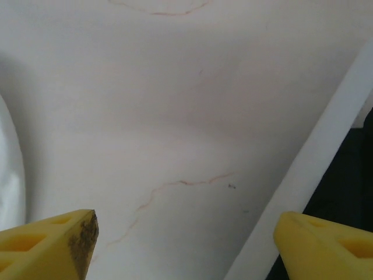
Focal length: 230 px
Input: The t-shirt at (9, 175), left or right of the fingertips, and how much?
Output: left by 15.6 cm
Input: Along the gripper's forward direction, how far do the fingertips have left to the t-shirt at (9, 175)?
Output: approx. 9.2 cm
